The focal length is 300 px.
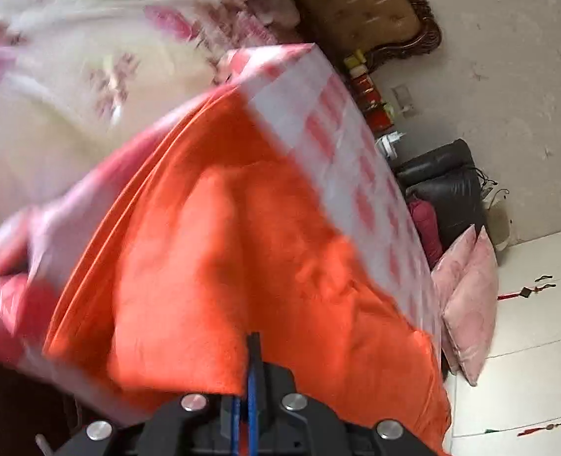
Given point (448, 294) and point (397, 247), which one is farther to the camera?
point (448, 294)

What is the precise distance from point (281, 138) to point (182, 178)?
132 mm

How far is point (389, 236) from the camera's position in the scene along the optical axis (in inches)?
18.25

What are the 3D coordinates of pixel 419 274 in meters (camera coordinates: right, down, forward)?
(0.307, 0.092, 0.618)

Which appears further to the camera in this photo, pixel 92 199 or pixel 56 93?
pixel 56 93

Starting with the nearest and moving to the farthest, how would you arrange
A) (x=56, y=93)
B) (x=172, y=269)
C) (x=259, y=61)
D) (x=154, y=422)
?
(x=154, y=422)
(x=172, y=269)
(x=56, y=93)
(x=259, y=61)

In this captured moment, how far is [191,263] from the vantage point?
0.412 feet

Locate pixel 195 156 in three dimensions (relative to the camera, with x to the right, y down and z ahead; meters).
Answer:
(-0.047, -0.041, 0.164)

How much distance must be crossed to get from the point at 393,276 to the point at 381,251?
53 mm

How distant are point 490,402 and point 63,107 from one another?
1.661 meters

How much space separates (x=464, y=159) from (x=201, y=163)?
155.7 centimetres

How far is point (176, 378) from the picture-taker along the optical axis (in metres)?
0.094

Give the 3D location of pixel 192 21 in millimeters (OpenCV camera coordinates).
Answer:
(-192, -514, 601)

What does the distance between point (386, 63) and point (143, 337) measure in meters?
1.669

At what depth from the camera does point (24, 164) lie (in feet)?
0.817

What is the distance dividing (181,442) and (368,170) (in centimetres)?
47.3

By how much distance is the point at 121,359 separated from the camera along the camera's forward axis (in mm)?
101

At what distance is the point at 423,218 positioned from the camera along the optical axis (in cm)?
121.0

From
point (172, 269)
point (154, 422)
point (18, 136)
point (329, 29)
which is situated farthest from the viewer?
point (329, 29)

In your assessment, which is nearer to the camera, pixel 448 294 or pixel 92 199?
pixel 92 199

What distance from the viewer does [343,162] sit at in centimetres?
38.2

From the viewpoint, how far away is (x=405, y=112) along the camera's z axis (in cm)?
147.8

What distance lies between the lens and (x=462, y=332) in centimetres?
102.0
